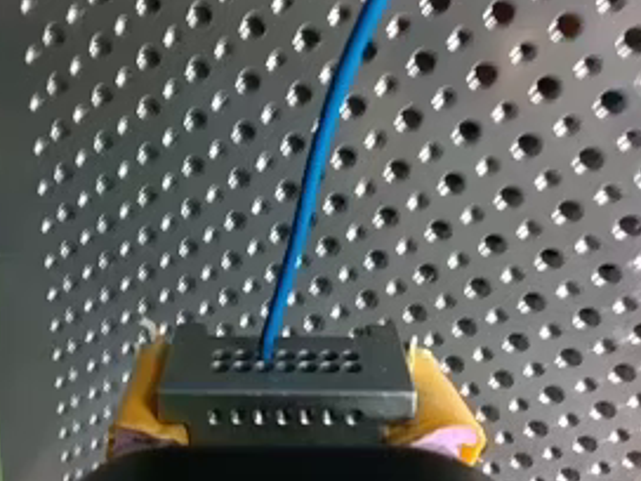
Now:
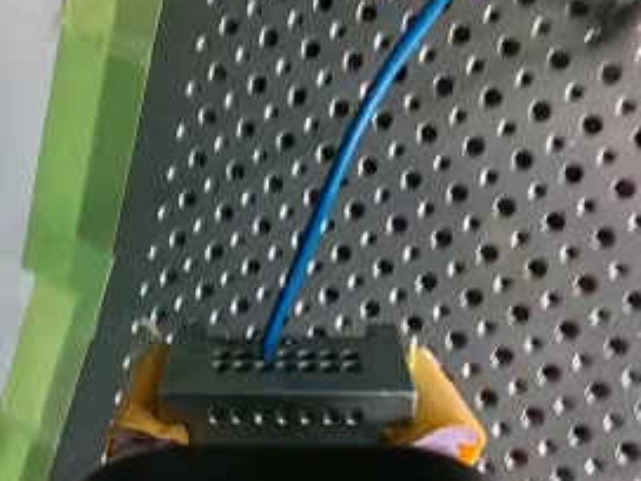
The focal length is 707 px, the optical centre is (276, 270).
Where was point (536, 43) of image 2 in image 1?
out of view
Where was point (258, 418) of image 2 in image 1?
moved
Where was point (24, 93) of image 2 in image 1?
out of view
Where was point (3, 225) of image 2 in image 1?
out of view
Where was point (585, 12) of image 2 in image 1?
out of view
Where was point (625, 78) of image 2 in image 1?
out of view
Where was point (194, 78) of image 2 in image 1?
out of view
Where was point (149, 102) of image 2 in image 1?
out of view
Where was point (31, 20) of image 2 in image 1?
out of view
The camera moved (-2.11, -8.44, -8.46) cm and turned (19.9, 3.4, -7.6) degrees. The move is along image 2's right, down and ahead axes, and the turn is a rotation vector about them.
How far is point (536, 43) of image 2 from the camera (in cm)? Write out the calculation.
Match in image 1: out of view, so can't triangulate
Estimated depth ≈ 28.4 cm
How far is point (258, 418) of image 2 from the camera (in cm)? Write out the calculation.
Match in image 1: it moved, so can't triangulate
Estimated depth ≈ 11.5 cm
